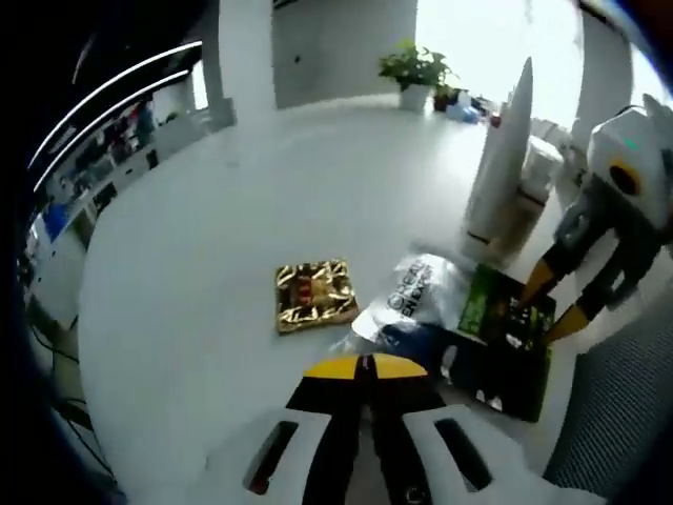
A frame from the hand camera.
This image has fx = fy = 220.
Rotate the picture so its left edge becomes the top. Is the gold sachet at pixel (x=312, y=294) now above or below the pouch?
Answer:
above
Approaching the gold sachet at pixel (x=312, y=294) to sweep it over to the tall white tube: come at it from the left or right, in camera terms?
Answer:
left
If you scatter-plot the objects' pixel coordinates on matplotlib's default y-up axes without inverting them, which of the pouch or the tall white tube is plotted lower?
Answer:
the tall white tube
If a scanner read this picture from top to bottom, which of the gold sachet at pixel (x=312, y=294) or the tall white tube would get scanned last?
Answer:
the gold sachet
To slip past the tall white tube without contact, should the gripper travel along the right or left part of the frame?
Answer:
left
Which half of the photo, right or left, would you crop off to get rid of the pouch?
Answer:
right
